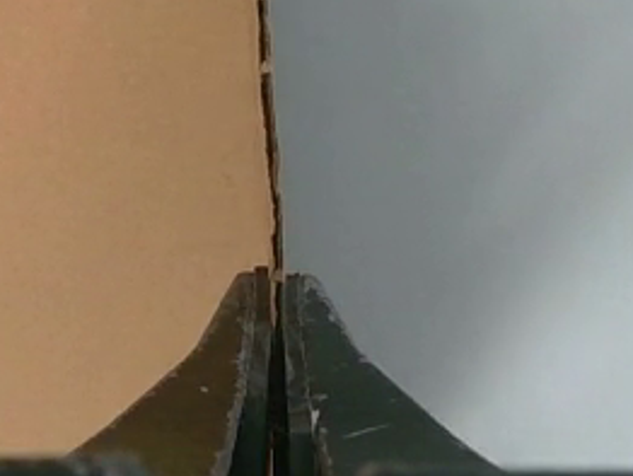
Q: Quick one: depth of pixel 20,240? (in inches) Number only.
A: 8.5
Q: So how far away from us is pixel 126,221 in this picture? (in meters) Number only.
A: 0.211
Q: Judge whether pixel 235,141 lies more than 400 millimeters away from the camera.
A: No.
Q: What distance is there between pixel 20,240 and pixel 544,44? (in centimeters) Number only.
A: 12.4
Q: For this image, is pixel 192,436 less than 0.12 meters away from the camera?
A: Yes.
